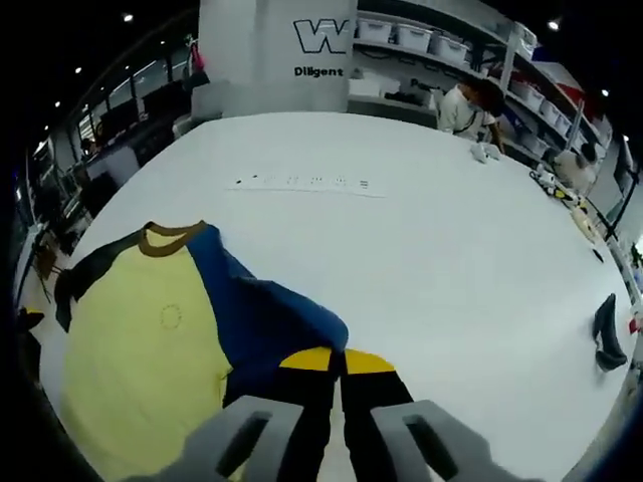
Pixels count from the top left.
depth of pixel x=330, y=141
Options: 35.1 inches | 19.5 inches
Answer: 19.5 inches
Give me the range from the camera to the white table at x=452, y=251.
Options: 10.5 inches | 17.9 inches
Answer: 10.5 inches
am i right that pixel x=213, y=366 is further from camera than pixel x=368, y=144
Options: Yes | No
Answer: No
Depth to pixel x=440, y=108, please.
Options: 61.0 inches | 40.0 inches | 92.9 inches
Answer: 40.0 inches
